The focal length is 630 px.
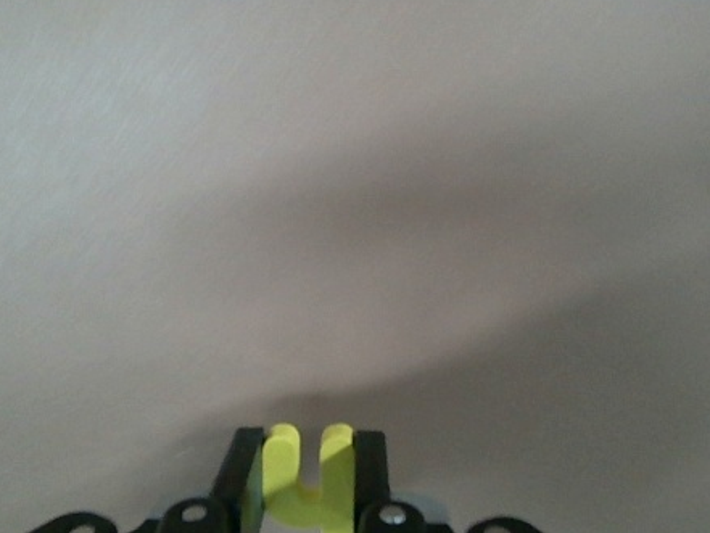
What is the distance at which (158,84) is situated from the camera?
17.4 centimetres

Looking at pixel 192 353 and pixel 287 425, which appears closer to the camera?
pixel 287 425

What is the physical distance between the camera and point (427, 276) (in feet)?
0.611

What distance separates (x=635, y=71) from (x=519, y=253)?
6.2 centimetres

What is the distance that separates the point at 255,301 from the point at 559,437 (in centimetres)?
10.4

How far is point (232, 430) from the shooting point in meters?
0.193

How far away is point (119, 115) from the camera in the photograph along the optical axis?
0.175m

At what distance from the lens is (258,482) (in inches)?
6.07

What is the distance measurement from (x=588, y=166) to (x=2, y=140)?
0.169 metres

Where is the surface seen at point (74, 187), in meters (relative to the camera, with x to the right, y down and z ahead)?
(-0.081, -0.023, 0.178)

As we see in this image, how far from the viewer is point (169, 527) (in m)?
0.116

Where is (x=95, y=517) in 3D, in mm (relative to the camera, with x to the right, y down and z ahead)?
(-48, 47, 117)

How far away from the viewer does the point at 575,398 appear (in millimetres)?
195

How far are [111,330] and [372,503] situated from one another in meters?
0.101

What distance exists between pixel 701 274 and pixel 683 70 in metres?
0.061

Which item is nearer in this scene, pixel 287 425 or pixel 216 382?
pixel 287 425

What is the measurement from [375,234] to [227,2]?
0.077 meters

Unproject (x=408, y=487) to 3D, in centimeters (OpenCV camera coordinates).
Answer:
(1.7, 6.9, 19.8)

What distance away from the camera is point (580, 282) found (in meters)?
0.188

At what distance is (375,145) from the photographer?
0.179 metres
